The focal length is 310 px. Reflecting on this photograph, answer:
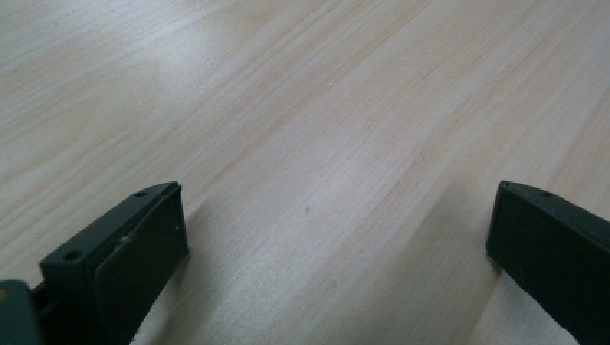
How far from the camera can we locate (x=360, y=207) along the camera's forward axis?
0.360 ft

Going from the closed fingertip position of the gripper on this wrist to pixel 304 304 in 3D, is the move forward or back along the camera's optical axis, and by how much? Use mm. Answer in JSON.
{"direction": "back", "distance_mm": 17}

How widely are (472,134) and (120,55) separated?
0.153m

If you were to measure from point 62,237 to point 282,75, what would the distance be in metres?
0.100

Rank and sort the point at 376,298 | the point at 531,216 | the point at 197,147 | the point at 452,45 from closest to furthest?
the point at 531,216, the point at 376,298, the point at 197,147, the point at 452,45

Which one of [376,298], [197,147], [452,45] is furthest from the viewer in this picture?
[452,45]

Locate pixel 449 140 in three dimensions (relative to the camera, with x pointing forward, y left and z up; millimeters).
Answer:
(120, -56, 13)

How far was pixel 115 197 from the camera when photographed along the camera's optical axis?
0.361 ft

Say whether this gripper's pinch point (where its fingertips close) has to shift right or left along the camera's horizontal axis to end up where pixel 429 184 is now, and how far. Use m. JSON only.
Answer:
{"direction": "right", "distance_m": 0.035}

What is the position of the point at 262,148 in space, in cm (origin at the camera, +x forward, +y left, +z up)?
(11.9, 1.6, 0.9)

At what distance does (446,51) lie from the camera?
0.138 metres

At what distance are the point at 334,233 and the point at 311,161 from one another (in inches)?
1.11

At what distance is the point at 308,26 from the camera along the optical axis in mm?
145

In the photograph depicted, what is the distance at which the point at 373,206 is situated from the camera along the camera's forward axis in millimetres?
110

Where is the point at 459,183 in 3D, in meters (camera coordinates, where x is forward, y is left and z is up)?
(0.113, -0.056, -0.004)

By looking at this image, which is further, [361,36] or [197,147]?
[361,36]

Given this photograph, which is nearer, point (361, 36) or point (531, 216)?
point (531, 216)

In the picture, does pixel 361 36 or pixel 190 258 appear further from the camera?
pixel 361 36

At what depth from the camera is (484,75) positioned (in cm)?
13.2

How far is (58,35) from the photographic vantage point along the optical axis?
0.142 metres

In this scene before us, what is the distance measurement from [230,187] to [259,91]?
44 mm

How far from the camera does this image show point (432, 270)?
0.101 meters

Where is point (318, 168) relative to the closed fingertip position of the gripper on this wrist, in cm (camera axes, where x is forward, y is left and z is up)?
(0.2, 0.5, 0.9)

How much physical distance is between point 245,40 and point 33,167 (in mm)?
97

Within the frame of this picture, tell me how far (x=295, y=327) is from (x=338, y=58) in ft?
0.352

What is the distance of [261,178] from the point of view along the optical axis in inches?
4.48

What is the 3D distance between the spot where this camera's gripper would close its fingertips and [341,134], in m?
0.024
